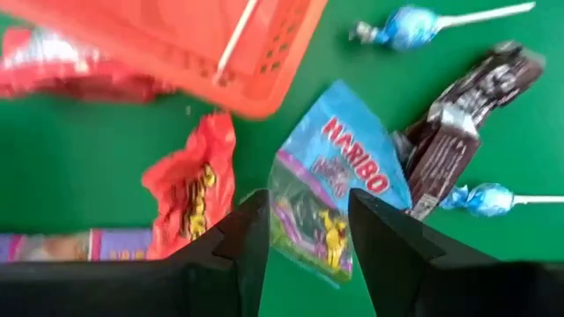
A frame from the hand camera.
(1) Give a pixel on a red wrapper, and its distance along the optical axis in inches.
Solution: (x=190, y=190), 5.3 inches
(2) How far into the scene is the spot at (x=370, y=118), counting from the camera?
Solution: approximately 5.4 inches
(3) From this vantage point, how far off is the pale-blue Haribo bag?
Solution: approximately 5.6 inches
(4) Is there an orange basket in view? Answer yes or no.
Solution: yes
(5) Tell me if the spot at (x=396, y=277) is farther away than the spot at (x=371, y=33). Answer yes or no.
Solution: no
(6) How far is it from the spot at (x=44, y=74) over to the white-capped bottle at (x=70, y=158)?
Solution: white-capped bottle not visible
